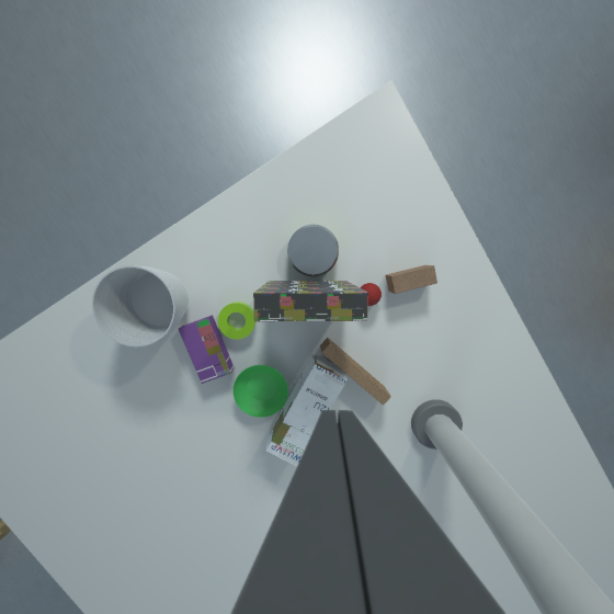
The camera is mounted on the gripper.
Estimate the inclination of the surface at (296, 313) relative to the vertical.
About 90°
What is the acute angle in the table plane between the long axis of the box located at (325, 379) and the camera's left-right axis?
About 62°
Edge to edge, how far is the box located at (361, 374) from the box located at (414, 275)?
About 13.3 centimeters
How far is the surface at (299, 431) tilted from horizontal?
About 0°
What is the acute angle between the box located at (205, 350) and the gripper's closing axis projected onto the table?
About 70°
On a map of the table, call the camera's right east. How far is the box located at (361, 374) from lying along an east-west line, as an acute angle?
About 41°
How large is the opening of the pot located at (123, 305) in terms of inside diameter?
About 11.6 centimeters
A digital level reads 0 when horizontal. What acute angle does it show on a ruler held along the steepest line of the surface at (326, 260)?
About 1°
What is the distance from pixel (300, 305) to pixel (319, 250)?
About 17.8 centimeters
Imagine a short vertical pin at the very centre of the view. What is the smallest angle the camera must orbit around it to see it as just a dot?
About 9°
